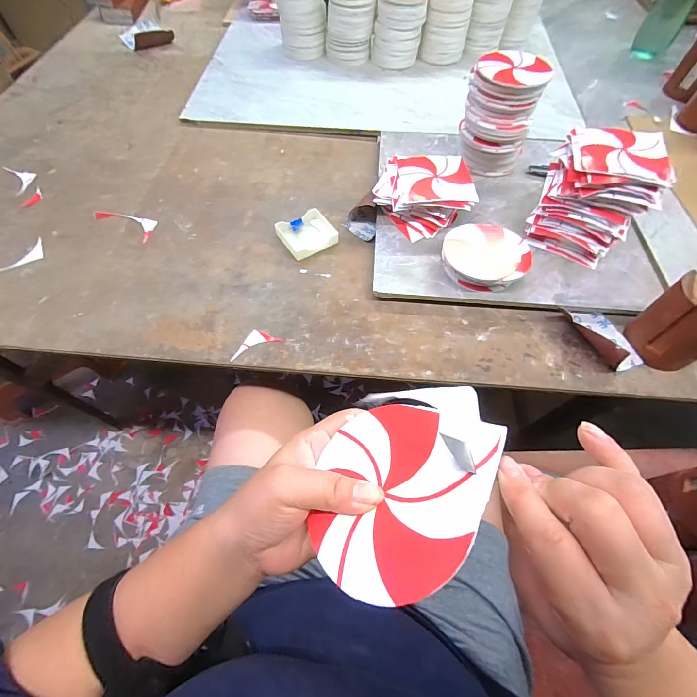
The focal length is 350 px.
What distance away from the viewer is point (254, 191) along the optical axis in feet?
1.981

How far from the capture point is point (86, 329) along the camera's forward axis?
1.533 feet

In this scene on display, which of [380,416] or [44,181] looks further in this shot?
[44,181]

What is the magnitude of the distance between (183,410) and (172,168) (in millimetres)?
721

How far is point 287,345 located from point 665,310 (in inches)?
17.35

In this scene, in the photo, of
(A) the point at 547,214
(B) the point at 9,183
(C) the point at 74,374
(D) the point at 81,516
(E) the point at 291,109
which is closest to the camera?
(A) the point at 547,214

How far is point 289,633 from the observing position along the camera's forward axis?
263 millimetres

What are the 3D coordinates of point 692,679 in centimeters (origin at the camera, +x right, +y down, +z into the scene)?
(16.4, 15.8, 16.9)

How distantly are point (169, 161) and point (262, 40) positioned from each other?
45.9cm

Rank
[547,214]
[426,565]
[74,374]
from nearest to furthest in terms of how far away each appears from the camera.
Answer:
[426,565] < [547,214] < [74,374]

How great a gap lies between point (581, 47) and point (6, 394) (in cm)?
175.0

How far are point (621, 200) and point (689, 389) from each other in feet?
0.800

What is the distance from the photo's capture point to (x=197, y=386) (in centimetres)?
111.1

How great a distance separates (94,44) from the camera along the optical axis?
818 mm

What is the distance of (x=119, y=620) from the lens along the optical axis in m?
0.210

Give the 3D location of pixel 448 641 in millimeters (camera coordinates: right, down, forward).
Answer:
(91, 267, 324)

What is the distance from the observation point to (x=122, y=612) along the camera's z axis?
212 millimetres

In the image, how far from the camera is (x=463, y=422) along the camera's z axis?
0.638 ft

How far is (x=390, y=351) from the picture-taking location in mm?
451

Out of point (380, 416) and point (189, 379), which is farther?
point (189, 379)

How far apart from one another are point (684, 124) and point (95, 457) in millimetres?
1594

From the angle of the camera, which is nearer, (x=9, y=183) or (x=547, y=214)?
(x=547, y=214)

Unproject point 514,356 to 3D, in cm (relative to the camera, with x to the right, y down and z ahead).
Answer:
(21.0, 0.9, 44.8)
